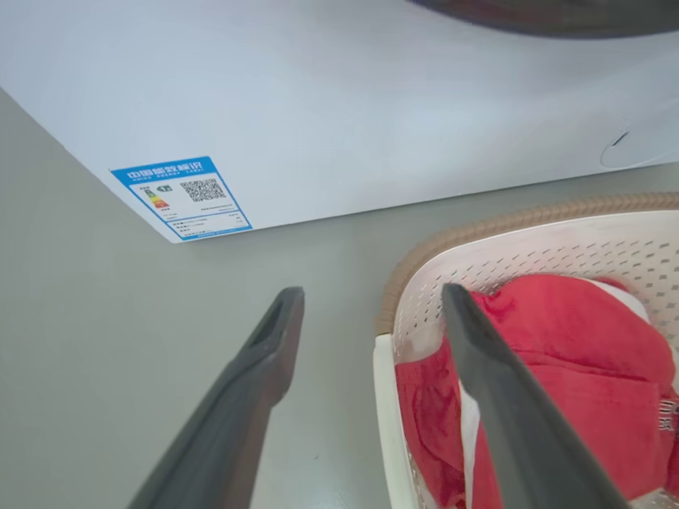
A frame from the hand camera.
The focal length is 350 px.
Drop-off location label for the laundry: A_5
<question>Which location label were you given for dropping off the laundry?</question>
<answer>A_5</answer>
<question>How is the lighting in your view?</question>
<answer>The scene is evenly and fairly brightly lit, with no harsh shadows.</answer>
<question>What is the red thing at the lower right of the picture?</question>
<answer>It looks like a piece of red fabric or clothing with some white parts.</answer>
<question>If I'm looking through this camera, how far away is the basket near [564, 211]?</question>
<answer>~19.5 cm.</answer>
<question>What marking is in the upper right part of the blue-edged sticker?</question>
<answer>There is a black-and-white QR code on it.</answer>
